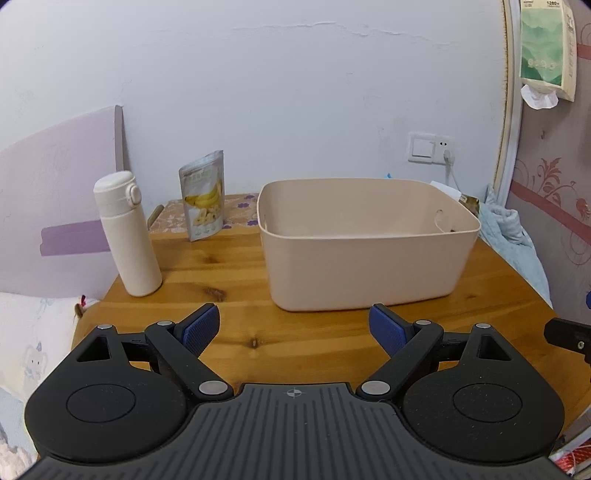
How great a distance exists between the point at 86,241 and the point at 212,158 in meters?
0.476

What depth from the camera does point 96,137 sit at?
21.16 inches

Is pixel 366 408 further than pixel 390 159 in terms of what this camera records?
No

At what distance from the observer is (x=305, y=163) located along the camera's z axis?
2.328 feet

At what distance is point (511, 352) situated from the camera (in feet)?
0.210

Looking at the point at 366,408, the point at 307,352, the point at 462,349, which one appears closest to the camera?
the point at 366,408

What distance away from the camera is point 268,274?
0.327m

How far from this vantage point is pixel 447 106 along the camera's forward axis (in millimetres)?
654

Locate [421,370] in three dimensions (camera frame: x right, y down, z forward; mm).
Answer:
(40, 40, 73)

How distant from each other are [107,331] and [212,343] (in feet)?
0.788

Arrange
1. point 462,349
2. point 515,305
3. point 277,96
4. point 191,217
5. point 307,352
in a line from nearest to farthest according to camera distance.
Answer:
1. point 462,349
2. point 307,352
3. point 515,305
4. point 191,217
5. point 277,96

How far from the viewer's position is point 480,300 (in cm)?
34.7

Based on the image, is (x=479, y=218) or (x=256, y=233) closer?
(x=256, y=233)

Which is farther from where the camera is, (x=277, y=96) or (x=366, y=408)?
(x=277, y=96)

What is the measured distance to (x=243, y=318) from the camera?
33.9cm

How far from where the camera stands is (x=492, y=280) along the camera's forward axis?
38.7 cm

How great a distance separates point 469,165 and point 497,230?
286mm

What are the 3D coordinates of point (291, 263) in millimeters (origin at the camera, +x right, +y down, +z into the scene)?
(-3, 23, 294)

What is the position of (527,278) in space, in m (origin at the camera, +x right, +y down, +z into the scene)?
(0.537, 0.085, 0.460)

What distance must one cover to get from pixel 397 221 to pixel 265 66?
0.477m

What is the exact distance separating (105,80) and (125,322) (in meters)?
0.639

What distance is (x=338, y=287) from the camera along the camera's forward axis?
31.4cm

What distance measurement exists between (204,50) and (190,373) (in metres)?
0.711
